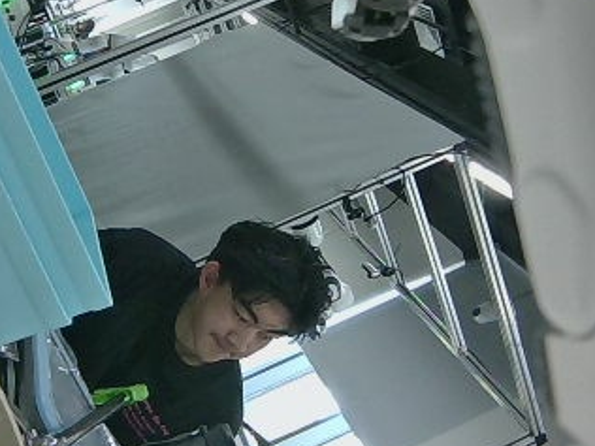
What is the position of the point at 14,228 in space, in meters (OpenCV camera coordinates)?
(-0.197, 0.005, 0.594)

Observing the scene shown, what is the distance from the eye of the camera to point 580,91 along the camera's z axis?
0.260 ft

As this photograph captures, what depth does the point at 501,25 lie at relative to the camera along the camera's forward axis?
81 millimetres

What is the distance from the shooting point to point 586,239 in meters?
0.087

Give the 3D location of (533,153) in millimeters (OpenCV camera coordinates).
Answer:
(23, -7, 86)

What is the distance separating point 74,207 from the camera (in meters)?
0.829

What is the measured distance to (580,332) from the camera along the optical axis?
0.309 ft

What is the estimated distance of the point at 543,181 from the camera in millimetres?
87

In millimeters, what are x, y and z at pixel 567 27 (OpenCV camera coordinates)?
(23, -17, 77)

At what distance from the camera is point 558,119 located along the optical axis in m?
0.082

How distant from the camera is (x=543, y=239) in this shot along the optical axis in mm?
92

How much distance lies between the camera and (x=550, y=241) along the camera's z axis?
9.1 centimetres
